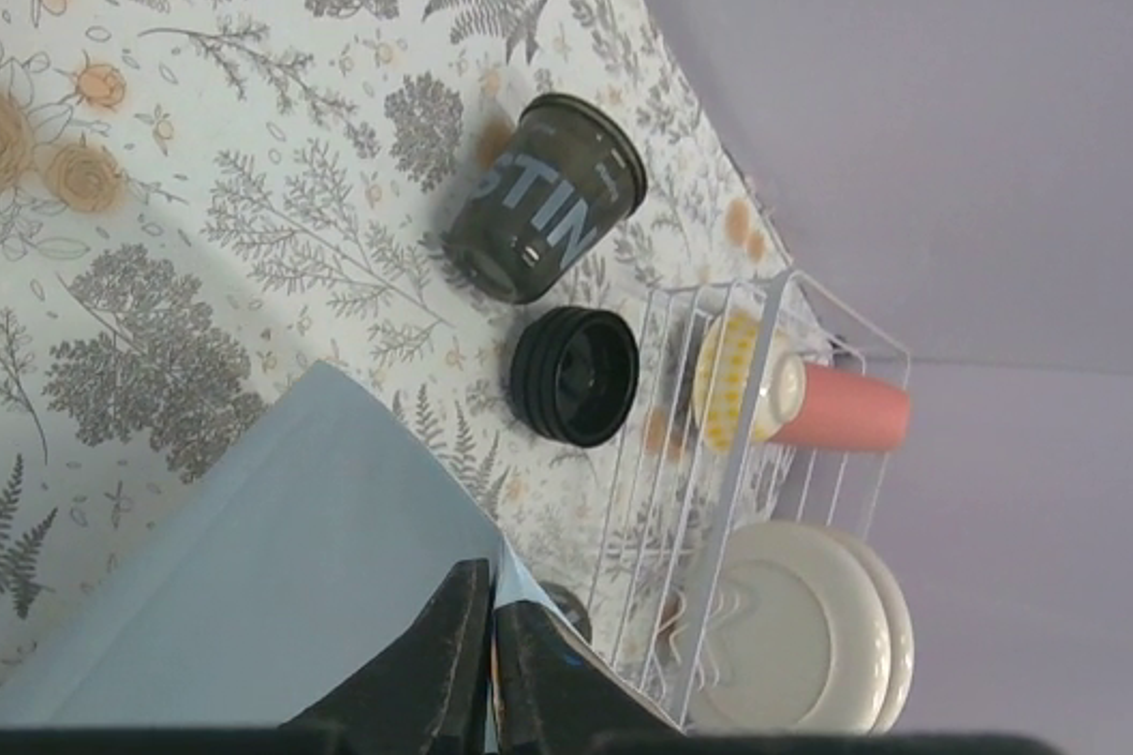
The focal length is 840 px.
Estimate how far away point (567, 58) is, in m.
0.543
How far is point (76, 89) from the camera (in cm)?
34.3
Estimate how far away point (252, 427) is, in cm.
41.6
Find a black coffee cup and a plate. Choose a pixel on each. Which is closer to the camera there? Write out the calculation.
Black coffee cup: pixel (569, 179), depth ~ 45.8 cm
Plate: pixel (803, 650), depth ~ 62.9 cm
Compare the depths: 45.8 < 62.9
Closer: black coffee cup
